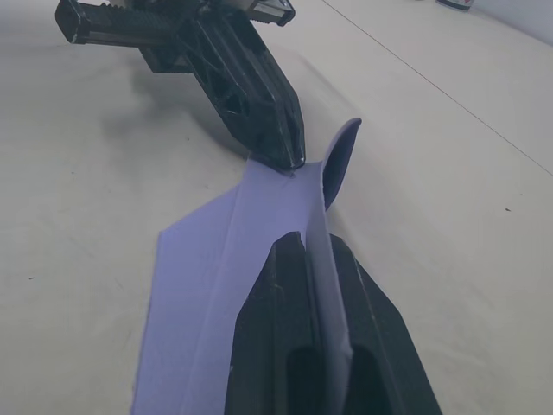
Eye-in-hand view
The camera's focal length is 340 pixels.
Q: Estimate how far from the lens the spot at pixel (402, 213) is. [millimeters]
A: 160 mm, roughly.
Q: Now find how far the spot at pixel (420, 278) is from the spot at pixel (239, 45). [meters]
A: Close to 0.123 m.
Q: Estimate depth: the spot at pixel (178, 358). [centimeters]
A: 8.9 cm, roughly.
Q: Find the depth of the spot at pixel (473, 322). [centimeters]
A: Estimated at 12.6 cm.
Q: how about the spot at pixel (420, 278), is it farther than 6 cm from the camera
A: yes
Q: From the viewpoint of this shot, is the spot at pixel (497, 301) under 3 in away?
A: no
